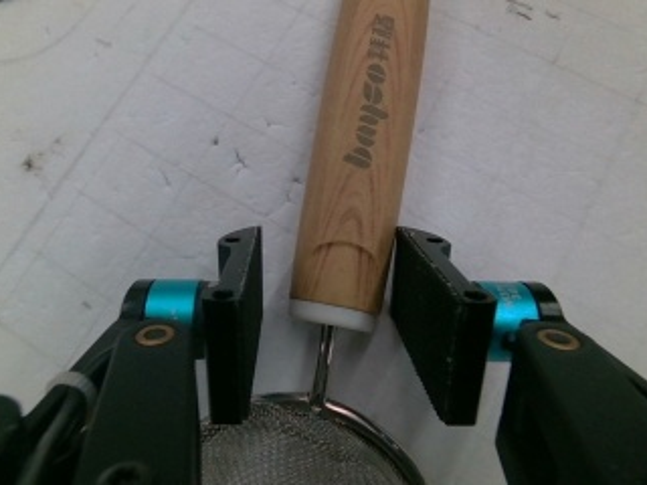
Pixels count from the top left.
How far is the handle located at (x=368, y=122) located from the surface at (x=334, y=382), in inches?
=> The distance separating the handle located at (x=368, y=122) and the surface at (x=334, y=382) is roughly 2.5 inches.
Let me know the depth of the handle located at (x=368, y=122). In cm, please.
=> The handle located at (x=368, y=122) sits 10.8 centimeters from the camera.
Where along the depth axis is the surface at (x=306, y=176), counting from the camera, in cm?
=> From the lens, the surface at (x=306, y=176) is about 12.0 centimeters away.
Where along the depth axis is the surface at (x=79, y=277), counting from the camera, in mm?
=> Looking through the camera, the surface at (x=79, y=277) is about 113 millimeters away.
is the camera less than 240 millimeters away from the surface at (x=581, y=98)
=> yes
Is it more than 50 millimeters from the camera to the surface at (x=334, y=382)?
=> yes
